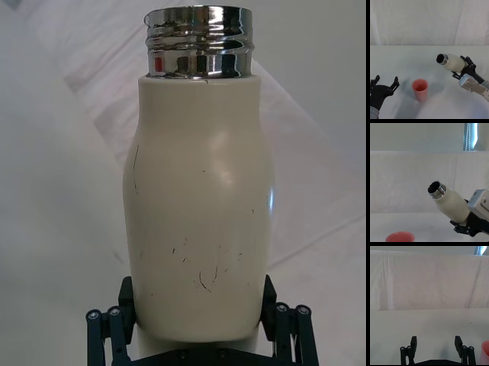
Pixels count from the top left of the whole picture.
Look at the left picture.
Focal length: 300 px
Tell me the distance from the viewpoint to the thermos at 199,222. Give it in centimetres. Around 11.6 centimetres.
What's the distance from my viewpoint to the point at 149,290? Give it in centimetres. That's 13.8 centimetres.
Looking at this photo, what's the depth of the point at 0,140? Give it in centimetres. Close to 31.4 centimetres.
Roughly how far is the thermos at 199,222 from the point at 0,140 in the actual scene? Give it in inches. Just about 11.3 inches.
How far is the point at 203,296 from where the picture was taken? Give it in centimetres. Depth: 13.0 centimetres.
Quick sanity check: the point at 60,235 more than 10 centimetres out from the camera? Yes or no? yes
